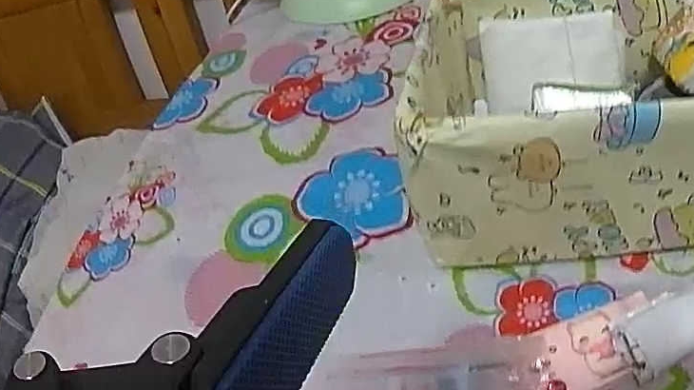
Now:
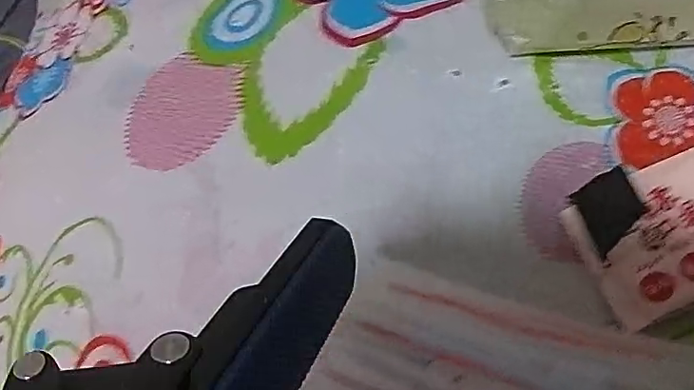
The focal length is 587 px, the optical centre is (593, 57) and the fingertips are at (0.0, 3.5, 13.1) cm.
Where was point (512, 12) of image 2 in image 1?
[435, 245]
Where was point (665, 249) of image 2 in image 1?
[518, 388]
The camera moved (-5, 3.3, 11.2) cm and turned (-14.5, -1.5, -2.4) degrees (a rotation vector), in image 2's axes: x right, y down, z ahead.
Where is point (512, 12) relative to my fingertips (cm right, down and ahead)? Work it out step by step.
Match in image 1: (435, 245)
Lens distortion: too large to triangulate
Estimated depth ≈ 18.3 cm
Right of the camera = (x - centre x) · depth / focal length = (512 - 593) · 18.3 / 587 = -2.5 cm
Down from the camera = (y - centre y) · depth / focal length = (12 - 57) · 18.3 / 587 = -1.4 cm
From the fingertips = (right, down, depth) - fingertips = (-2.5, -1.4, 18.3) - (0.0, 3.5, 13.1) = (-2.5, -4.9, 5.2) cm
Between the fingers? no
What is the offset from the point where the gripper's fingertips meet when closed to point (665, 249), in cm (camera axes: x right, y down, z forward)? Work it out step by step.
Match in image 1: (518, 388)
Lens distortion: too large to triangulate
Estimated depth ≈ 14.1 cm
Right of the camera ≈ 1.8 cm
Down from the camera ≈ 4.8 cm
From the fingertips = (right, down, depth) - fingertips = (1.8, 4.8, 14.1) - (0.0, 3.5, 13.1) = (1.8, 1.3, 1.0) cm
Between the fingers? maybe
